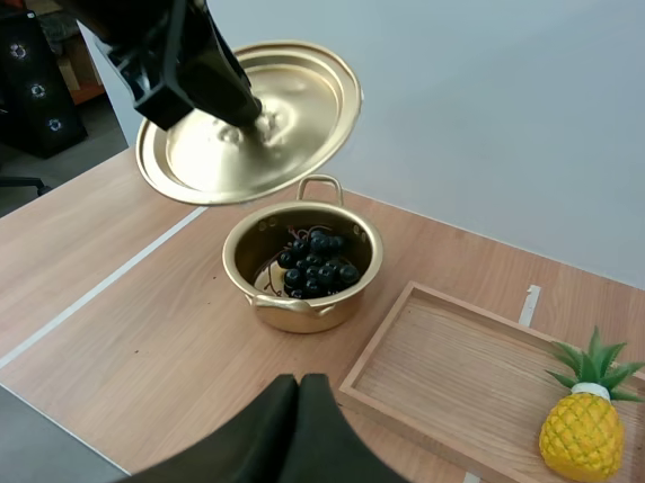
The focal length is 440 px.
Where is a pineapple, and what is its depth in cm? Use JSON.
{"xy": [581, 432], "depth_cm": 32.4}
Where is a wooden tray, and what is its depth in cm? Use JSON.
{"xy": [451, 374], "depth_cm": 42.3}
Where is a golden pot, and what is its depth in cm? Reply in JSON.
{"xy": [261, 235], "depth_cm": 50.4}
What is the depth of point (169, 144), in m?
0.322
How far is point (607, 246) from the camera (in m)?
0.509
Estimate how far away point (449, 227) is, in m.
0.596
